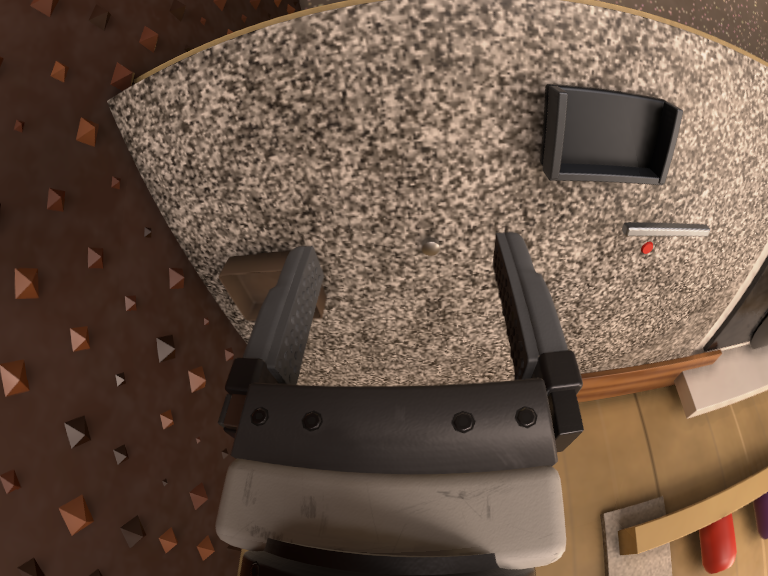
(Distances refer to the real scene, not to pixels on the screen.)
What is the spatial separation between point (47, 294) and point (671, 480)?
1.166 m

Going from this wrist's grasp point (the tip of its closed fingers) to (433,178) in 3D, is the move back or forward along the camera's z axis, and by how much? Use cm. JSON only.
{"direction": "forward", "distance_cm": 21.6}

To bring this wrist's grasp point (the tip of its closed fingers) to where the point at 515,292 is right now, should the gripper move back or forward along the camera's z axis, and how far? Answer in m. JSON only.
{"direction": "back", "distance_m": 0.033}

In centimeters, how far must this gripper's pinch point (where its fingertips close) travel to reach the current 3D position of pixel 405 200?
25.5

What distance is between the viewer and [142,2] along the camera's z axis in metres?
0.268

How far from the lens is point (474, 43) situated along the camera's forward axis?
0.780ft

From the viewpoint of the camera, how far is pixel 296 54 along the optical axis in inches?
10.00

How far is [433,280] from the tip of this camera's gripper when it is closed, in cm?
33.3

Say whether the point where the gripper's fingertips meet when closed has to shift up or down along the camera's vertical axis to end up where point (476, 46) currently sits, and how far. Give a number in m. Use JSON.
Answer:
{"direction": "up", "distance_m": 0.203}

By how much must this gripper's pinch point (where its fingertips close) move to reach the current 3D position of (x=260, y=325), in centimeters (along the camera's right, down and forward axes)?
(-4.7, 2.5, -2.8)

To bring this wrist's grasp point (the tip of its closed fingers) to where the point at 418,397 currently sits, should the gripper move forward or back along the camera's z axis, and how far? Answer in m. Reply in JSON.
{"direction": "back", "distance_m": 0.062}

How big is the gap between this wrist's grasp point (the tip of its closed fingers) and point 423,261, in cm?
30.8

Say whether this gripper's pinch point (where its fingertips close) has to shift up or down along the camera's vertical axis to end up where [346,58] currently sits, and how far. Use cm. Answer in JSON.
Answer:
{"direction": "up", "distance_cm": 19.7}

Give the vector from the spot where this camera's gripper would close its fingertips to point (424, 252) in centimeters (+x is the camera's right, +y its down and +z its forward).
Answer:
(4.1, -3.0, 27.8)

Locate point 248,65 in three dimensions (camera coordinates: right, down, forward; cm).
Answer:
(-13.2, -21.6, 26.0)

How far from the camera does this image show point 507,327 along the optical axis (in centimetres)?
10.6

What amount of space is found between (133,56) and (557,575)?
1.159m

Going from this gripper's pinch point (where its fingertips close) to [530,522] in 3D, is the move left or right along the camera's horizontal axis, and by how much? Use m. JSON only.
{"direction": "right", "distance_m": 0.018}

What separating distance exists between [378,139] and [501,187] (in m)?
0.143

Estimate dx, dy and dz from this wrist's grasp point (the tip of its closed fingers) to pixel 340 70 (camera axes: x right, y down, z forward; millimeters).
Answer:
(-48, -189, 137)
